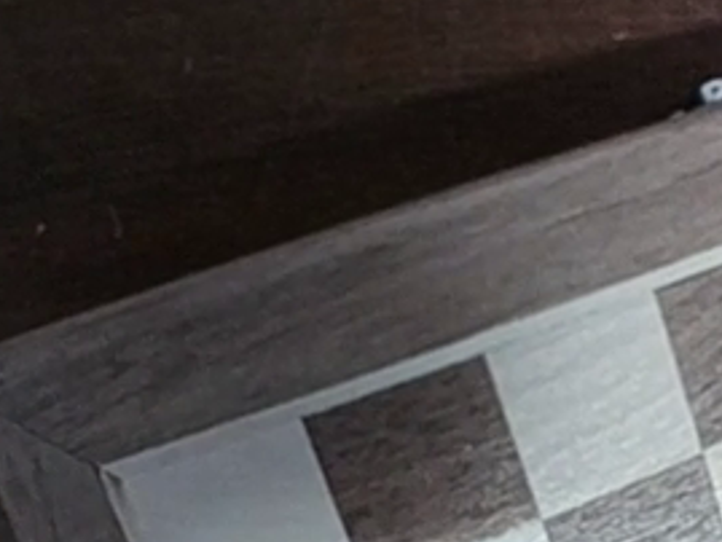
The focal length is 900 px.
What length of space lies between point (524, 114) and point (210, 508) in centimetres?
9.1

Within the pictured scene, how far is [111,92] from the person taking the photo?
0.162 meters

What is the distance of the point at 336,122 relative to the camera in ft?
0.542

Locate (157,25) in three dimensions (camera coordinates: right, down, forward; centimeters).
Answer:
(-3.9, -4.5, 16.2)

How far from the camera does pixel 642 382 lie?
0.472 ft

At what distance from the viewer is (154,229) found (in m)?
0.163

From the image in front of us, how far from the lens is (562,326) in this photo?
0.143 meters

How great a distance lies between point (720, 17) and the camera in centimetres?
17.0

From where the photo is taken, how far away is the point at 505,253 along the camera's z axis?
5.59 inches

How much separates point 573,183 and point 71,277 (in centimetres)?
9.1

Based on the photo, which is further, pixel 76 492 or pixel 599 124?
pixel 599 124

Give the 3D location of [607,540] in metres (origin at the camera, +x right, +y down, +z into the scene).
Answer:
(0.041, 0.046, 0.144)

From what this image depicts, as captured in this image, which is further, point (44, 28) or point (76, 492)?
point (44, 28)

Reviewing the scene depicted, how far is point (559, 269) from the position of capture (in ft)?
0.468

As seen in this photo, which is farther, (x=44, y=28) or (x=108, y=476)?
(x=44, y=28)

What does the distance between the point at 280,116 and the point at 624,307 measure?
70 mm

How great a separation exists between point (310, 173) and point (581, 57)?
0.057 meters

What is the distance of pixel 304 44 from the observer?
0.539ft

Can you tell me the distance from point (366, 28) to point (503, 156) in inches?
1.40

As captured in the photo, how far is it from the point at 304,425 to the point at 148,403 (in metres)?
0.025

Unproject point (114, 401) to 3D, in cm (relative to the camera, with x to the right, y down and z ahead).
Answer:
(-3.9, 2.0, 13.8)
